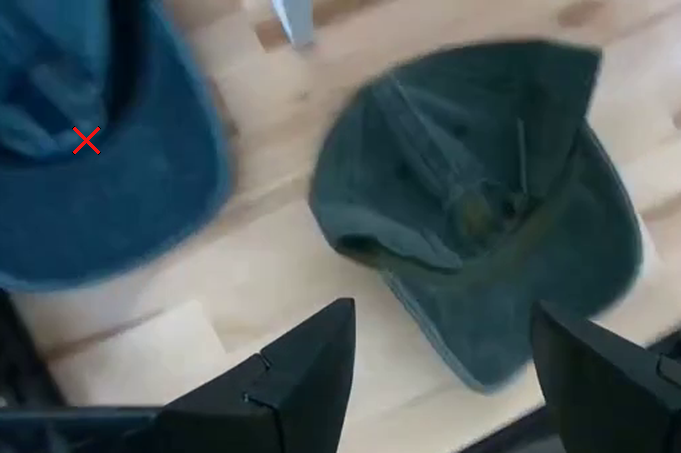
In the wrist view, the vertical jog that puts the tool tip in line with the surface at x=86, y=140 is 25 millimetres up.
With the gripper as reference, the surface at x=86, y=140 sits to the left.
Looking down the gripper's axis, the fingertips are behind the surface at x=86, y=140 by 174 millimetres.
